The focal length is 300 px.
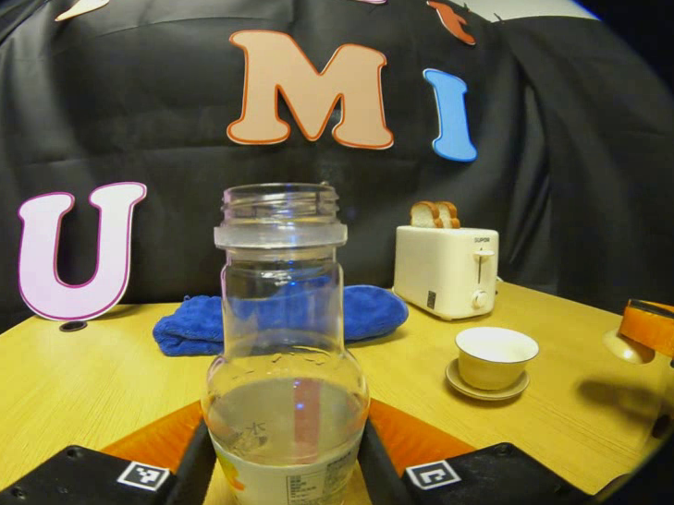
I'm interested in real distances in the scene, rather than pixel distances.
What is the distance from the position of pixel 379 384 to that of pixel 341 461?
172 millimetres

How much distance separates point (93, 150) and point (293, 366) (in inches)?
24.64

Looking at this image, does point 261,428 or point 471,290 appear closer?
point 261,428

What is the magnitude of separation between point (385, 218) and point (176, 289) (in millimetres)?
479

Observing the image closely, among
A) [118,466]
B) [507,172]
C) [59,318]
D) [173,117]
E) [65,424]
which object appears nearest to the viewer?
[118,466]

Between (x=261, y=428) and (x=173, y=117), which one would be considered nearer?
(x=261, y=428)

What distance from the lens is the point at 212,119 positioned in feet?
1.59

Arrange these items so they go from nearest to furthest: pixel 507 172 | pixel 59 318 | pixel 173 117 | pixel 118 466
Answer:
1. pixel 118 466
2. pixel 59 318
3. pixel 173 117
4. pixel 507 172

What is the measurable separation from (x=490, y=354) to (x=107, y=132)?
722mm

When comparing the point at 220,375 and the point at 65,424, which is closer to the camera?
the point at 220,375

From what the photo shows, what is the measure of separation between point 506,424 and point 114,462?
251 millimetres

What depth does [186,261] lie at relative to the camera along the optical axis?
523 mm

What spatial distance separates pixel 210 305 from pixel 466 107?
0.80 m

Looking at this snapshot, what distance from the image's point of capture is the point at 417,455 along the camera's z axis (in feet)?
0.26

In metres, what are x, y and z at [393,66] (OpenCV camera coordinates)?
(0.163, -0.522, 0.594)

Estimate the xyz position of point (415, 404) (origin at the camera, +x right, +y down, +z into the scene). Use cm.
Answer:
(6.9, 13.8, 20.7)

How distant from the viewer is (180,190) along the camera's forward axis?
0.49 m

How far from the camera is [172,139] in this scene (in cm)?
46.6

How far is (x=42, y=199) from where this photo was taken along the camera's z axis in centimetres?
36.3

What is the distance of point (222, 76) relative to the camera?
0.47 meters

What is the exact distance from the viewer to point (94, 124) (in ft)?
1.29

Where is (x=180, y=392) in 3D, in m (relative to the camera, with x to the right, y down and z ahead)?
(-0.145, 0.153, 0.224)

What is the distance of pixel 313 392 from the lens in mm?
82
